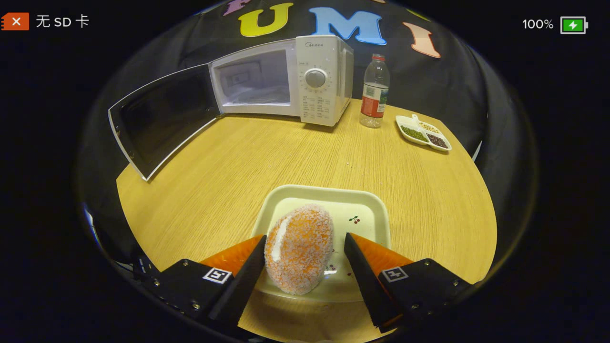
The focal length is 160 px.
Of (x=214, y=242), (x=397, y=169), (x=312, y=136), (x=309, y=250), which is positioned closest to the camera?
(x=309, y=250)

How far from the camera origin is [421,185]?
0.204 m

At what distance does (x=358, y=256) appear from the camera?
102mm

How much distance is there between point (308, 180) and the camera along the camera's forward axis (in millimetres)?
229

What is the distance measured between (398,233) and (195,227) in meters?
0.278

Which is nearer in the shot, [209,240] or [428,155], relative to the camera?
[209,240]

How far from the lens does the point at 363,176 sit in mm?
228

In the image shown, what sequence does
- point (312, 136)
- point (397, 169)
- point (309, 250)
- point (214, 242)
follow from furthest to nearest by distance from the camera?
point (312, 136)
point (397, 169)
point (214, 242)
point (309, 250)

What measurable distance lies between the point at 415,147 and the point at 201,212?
444mm

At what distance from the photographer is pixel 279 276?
97mm

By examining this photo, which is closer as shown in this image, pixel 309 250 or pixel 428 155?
pixel 309 250

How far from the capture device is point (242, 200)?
204mm

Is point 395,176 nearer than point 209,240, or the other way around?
point 209,240

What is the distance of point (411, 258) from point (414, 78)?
741 millimetres

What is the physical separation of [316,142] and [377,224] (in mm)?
208

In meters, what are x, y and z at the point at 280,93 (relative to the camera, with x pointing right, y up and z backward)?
(-0.069, 0.254, -0.361)

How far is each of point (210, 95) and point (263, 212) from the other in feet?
1.523

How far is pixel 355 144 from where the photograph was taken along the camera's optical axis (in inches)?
11.52

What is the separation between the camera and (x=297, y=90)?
11.53 inches

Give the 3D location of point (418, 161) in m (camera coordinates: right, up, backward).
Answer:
(0.228, 0.031, -0.248)

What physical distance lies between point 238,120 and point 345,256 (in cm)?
46.7

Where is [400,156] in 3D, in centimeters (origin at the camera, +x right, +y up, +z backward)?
(18.9, 4.0, -26.0)

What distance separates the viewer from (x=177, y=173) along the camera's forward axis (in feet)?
0.828
